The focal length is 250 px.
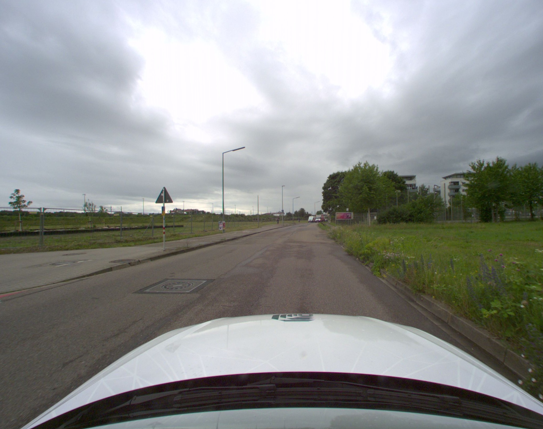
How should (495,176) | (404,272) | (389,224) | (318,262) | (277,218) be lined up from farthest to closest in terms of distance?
1. (277,218)
2. (495,176)
3. (389,224)
4. (318,262)
5. (404,272)

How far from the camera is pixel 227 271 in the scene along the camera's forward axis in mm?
7275

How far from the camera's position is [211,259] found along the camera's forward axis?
970 centimetres

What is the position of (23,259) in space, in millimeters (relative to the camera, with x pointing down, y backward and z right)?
(1601, -9715, -8815)

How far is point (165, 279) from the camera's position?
6.55 m

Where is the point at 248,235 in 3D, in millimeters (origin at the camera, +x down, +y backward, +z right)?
(1918, -23255, -2046)

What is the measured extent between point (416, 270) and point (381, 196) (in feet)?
101

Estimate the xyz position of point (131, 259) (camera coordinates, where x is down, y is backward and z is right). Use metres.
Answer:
(1.54, -9.07, -4.75)

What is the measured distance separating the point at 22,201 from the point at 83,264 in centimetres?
3940

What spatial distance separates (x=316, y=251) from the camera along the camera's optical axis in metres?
11.3

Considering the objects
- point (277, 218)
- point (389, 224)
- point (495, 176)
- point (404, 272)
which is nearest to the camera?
point (404, 272)

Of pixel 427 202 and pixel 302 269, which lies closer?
pixel 302 269

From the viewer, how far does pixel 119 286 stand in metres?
5.86

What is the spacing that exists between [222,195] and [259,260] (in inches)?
740

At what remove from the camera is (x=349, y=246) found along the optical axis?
415 inches

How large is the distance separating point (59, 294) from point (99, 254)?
5928 millimetres

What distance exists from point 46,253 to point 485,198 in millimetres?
44283

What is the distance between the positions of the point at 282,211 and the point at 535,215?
4513 centimetres

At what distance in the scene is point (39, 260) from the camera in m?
9.35

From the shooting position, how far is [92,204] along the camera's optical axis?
50.2 metres

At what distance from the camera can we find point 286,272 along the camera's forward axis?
22.8 feet

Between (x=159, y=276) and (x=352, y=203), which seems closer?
(x=159, y=276)

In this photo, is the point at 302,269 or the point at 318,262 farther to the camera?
the point at 318,262
